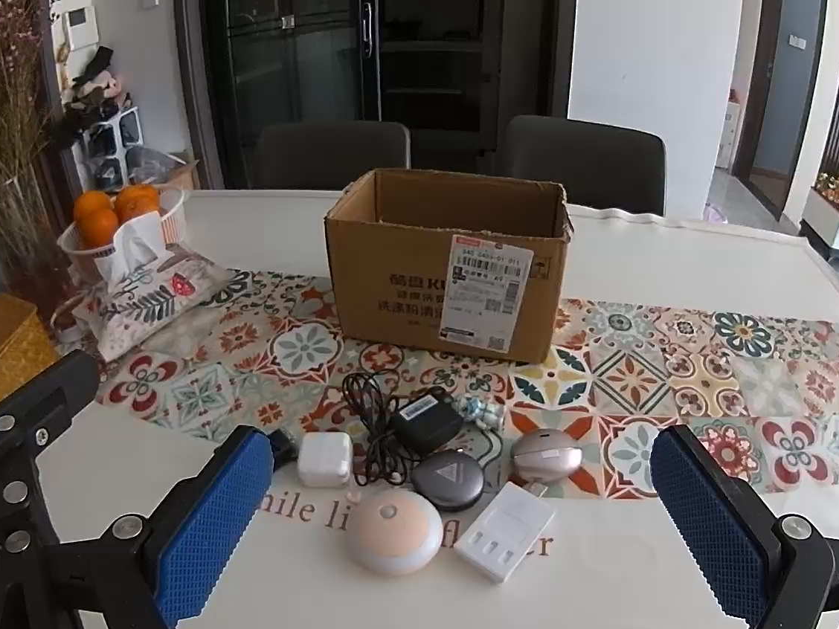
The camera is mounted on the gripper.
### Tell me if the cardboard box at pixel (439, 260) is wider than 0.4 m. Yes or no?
No.

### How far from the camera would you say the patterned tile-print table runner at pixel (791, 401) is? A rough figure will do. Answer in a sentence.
Measured from the camera, the patterned tile-print table runner at pixel (791, 401) is 43 cm away.

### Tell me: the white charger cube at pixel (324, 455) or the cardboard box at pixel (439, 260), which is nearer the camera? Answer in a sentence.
For the white charger cube at pixel (324, 455) versus the cardboard box at pixel (439, 260), closer to the camera is the white charger cube.

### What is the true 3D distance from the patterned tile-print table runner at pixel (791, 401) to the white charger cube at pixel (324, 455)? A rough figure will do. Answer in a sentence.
Going straight from the patterned tile-print table runner at pixel (791, 401) to the white charger cube at pixel (324, 455) covers 51 cm.

